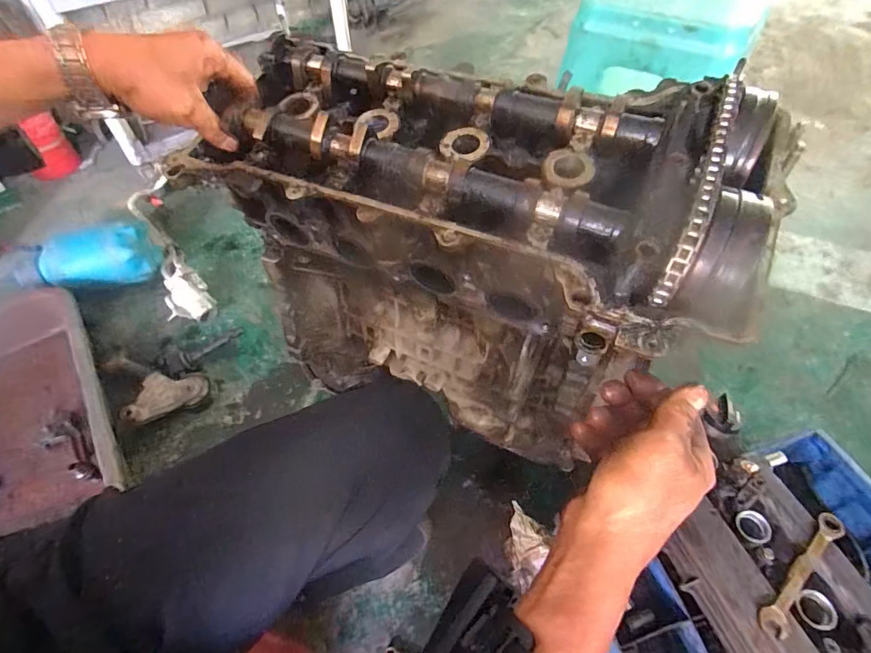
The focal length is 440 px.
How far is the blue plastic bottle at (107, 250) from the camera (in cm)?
92.3
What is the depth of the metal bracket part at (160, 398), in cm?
79.2
